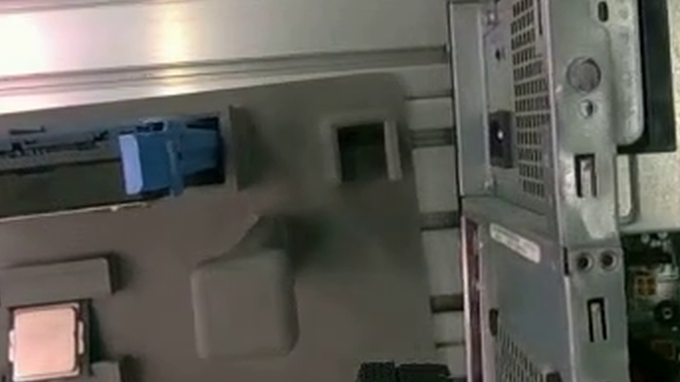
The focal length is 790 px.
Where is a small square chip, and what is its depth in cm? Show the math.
Position in the image: (46, 335)
Edges: (10, 343), (84, 343)
Size in pixels = 84 − 10 = 74 px
Physical size ≈ 3.3 cm
Depth = focal length × physical size / size in pixels = 790 × 3.3 / 74 = 35.2 cm
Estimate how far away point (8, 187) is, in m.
0.221
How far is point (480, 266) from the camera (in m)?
0.321
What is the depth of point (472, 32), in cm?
37.1
